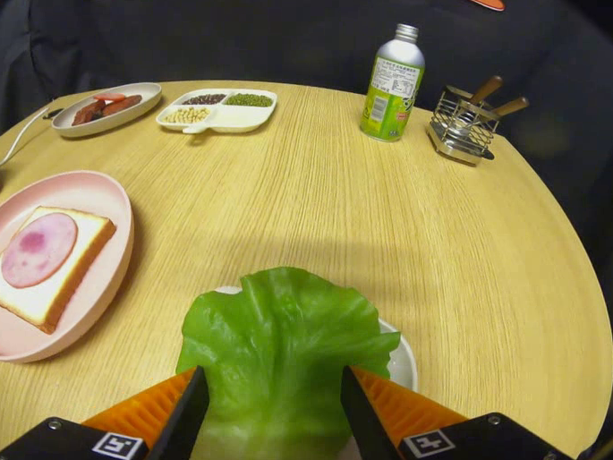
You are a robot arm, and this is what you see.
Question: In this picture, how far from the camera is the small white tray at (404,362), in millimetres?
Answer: Its depth is about 157 mm.

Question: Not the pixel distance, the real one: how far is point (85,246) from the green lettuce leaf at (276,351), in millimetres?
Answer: About 172 mm.

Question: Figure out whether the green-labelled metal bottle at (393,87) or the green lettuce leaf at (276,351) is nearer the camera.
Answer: Looks like the green lettuce leaf.

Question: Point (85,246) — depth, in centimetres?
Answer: Roughly 17.9 cm from the viewpoint.

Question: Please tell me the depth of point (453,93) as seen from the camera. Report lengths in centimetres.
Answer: I'd estimate 34.8 cm.

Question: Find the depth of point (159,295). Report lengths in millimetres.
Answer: Somewhere near 187 mm.

